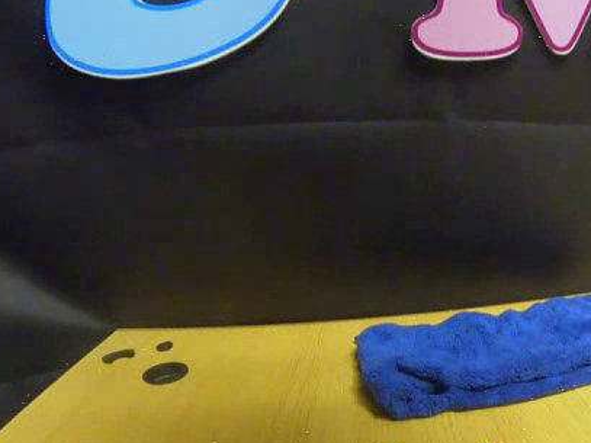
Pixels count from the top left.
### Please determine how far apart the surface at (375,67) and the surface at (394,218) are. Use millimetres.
roughly 181 mm

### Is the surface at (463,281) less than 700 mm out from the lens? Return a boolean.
true

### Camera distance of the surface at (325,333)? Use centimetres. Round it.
roughly 55 cm

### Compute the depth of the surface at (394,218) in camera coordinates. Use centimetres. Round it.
roughly 48 cm

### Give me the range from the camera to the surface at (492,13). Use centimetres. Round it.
roughly 38 cm

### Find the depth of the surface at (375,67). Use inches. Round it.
roughly 17 in

